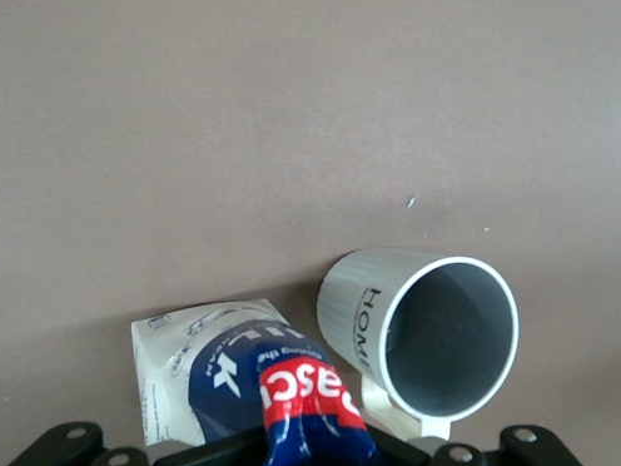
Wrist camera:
Please report the distance between the lens and the milk near (271, 402).
11.0 centimeters
Please report the distance between the lens and the point at (95, 426).
11.3 centimeters
Please report the distance between the lens and the point at (339, 328).
27.1 centimeters
Please report the distance between the lens and the point at (198, 46).
28.0 centimeters
Please report the distance between the lens and the point at (296, 350).
12.7 centimeters
Please report the distance between the lens and the point at (24, 439).
26.3 centimeters
what depth is the point at (456, 362) at
26.8 centimeters
depth from camera for the point at (159, 372)
18.3 centimeters
